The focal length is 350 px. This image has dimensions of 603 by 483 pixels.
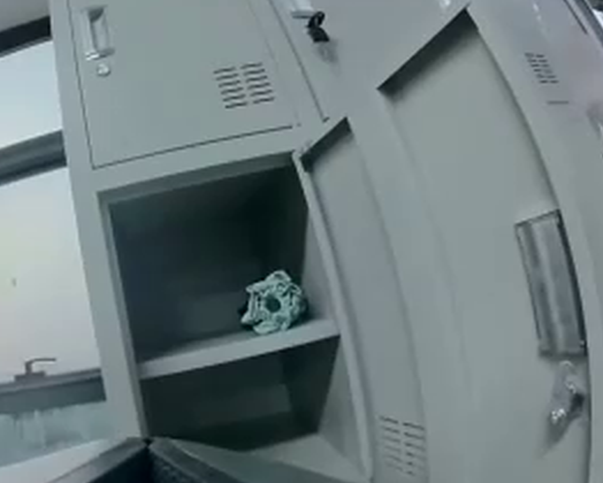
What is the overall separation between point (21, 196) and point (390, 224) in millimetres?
1176

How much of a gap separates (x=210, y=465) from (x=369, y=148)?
0.308 m

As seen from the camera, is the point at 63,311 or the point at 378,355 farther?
the point at 63,311

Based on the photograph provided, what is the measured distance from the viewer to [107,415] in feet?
2.906

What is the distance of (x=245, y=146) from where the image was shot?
0.414 metres

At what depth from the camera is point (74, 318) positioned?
90.9 centimetres

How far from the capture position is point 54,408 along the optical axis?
32.56 inches

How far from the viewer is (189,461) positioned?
8.4 centimetres

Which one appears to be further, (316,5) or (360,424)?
(316,5)

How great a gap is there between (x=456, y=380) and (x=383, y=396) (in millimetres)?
108

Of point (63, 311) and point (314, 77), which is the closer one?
point (314, 77)

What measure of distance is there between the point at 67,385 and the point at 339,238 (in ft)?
3.168

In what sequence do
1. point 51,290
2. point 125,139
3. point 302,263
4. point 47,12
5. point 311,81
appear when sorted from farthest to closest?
1. point 47,12
2. point 51,290
3. point 302,263
4. point 311,81
5. point 125,139

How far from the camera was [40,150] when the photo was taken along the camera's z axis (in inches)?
36.79

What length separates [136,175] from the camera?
36.9 centimetres

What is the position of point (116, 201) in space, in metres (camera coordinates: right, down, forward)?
(-0.217, -0.052, 0.375)

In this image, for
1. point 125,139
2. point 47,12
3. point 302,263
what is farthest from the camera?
point 47,12

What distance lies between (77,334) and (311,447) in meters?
0.799

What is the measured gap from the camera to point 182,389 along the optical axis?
72.5 centimetres

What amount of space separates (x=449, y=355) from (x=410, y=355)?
0.048m

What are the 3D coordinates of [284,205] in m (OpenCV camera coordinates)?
(-0.026, -0.057, 0.571)

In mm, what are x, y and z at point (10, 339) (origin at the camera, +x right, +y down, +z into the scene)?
(-920, 325, 828)

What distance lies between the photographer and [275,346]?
0.430 m
